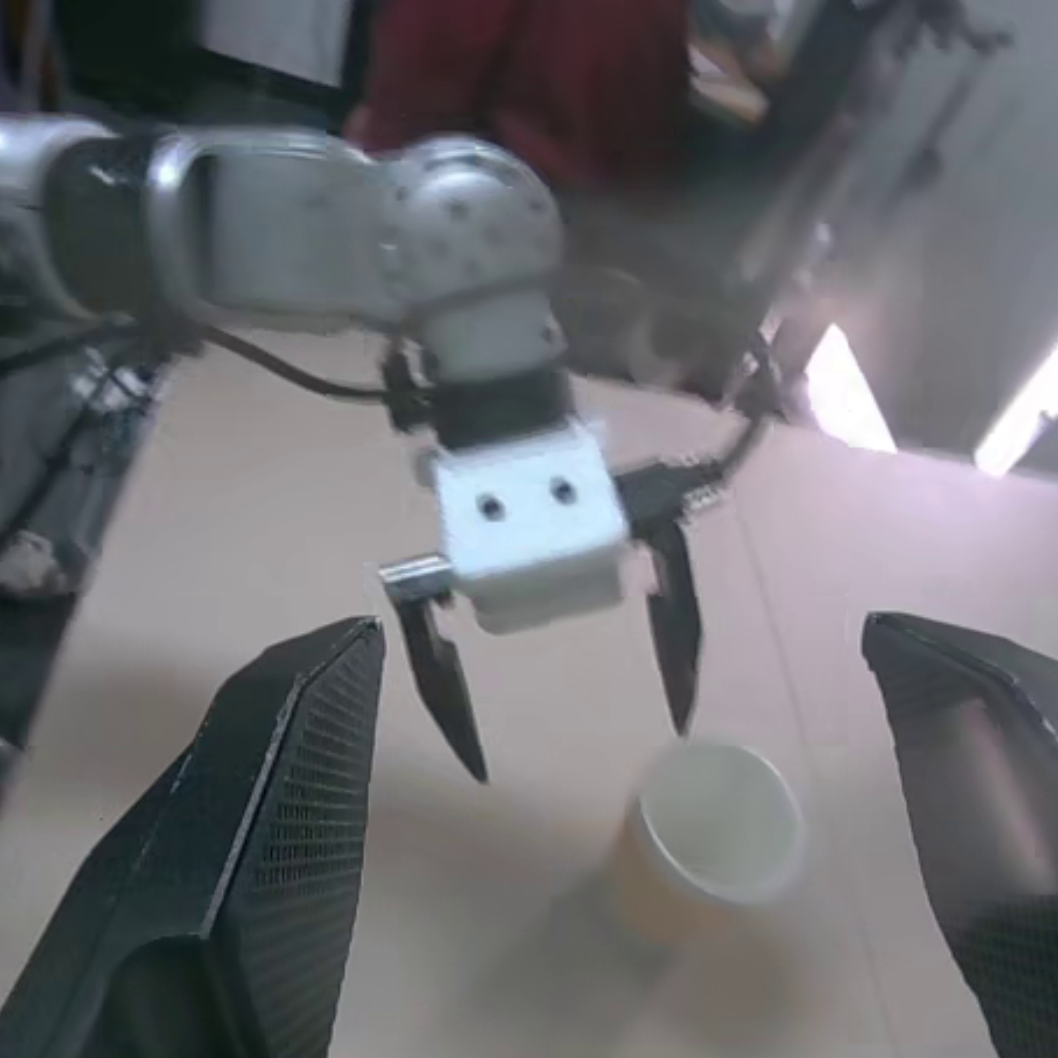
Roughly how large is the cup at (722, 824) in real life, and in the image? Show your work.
Actual span ≈ 9.1 cm
Edges: (608, 879), (791, 791)
Apparent span = √((791 − 608)² + (879 − 791)²) = 203 px
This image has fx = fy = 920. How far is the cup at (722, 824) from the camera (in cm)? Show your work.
Distance = focal length × actual span ÷ apparent span = 920 × 9.1 ÷ 203 = 41.2 cm
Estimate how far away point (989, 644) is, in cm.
8.5
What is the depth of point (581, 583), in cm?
25.9
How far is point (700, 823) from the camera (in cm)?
42.5
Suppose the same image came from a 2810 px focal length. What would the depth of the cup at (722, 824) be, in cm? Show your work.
Distance = focal length × actual span ÷ apparent span = 2810 × 9.1 ÷ 203 = 126.0 cm
